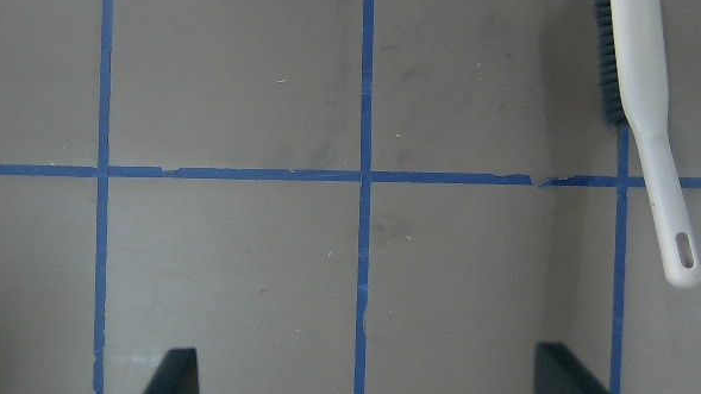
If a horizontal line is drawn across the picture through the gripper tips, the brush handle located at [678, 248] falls above it.
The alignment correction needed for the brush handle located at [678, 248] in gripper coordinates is 26.2 cm to the right and 3.8 cm down.
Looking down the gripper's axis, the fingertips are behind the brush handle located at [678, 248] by 26.6 cm.
